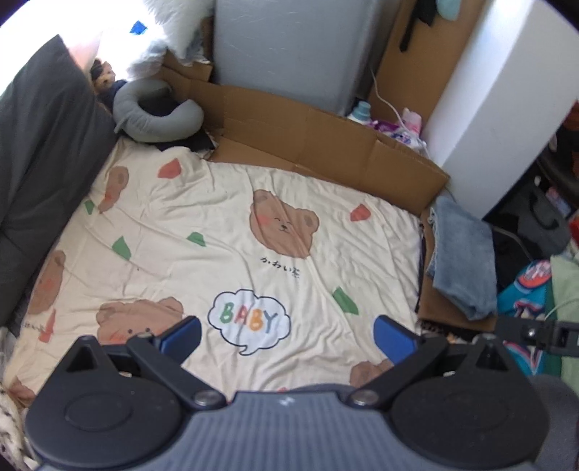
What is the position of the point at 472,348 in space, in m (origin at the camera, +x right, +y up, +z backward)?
(0.067, -0.033, -0.076)

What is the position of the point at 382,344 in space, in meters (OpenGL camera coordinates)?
(0.049, -0.045, -0.127)

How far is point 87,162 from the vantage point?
0.571m

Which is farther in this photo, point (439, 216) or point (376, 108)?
point (376, 108)

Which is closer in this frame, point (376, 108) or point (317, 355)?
point (317, 355)

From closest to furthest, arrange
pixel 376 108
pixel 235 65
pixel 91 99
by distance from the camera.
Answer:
pixel 91 99
pixel 235 65
pixel 376 108

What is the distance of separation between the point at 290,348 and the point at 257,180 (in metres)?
0.479

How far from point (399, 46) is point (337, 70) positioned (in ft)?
0.967

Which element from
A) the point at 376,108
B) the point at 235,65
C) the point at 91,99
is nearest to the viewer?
the point at 91,99

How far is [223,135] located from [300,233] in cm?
49.1

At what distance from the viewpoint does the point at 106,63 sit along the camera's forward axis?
52.9 cm

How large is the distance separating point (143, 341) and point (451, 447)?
100 mm

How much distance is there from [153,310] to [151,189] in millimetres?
344

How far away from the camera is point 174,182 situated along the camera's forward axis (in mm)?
686

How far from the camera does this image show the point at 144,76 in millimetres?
653

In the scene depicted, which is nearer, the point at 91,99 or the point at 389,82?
the point at 91,99

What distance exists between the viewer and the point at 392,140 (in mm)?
653

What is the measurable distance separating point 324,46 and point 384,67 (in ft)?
1.001

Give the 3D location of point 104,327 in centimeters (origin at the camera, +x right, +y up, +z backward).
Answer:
(-41.6, -16.1, -49.3)

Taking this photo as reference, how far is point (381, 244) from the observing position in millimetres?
712

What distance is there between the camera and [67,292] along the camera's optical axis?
1.667 feet

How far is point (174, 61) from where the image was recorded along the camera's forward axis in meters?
0.627

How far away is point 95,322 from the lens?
49.3 centimetres
